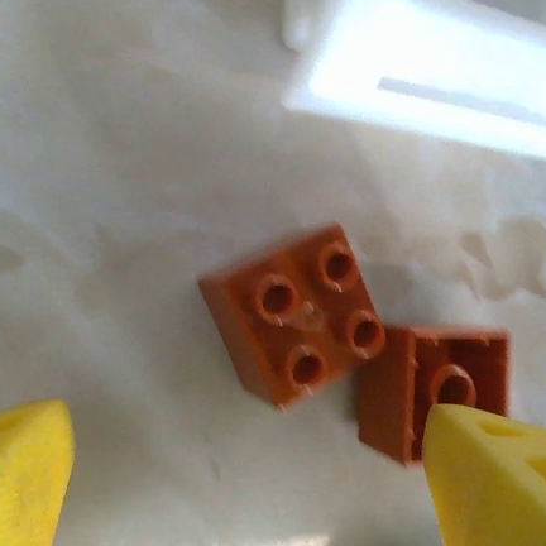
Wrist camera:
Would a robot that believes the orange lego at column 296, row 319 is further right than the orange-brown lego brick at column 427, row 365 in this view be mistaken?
Yes
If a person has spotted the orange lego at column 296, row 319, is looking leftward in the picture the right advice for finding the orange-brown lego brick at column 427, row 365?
No
